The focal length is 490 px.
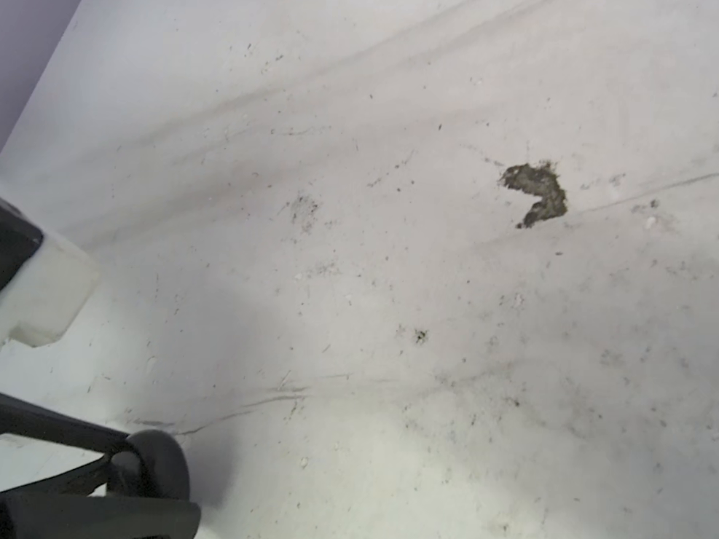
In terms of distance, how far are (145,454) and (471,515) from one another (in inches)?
5.66

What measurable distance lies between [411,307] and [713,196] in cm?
11.9

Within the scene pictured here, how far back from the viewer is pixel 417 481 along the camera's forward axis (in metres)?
0.18

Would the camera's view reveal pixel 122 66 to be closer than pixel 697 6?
No

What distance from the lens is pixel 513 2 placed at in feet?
0.77

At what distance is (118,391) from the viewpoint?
0.30 meters

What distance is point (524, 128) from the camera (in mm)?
210

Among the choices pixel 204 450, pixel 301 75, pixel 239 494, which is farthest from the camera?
pixel 301 75

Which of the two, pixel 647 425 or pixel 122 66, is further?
pixel 122 66

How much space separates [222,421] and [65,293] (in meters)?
0.11

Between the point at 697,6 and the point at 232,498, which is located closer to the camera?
the point at 697,6

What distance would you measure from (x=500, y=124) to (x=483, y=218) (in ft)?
0.14

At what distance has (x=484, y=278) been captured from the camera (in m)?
0.20

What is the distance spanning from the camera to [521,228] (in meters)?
0.20

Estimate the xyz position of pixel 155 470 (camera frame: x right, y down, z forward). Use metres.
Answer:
(-0.086, 0.080, 0.216)

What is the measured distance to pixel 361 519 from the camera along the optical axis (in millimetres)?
190

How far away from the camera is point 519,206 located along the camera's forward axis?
198 mm

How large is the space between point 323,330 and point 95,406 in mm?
164

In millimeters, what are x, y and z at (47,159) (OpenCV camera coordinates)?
(-263, -86, 455)

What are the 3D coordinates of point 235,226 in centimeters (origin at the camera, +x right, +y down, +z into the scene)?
(-6.9, -2.2, 29.2)

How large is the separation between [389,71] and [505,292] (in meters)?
0.14

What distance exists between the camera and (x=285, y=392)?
0.761 feet

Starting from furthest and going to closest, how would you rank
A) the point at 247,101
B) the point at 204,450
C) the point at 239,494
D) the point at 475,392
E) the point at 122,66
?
the point at 122,66 → the point at 247,101 → the point at 204,450 → the point at 239,494 → the point at 475,392
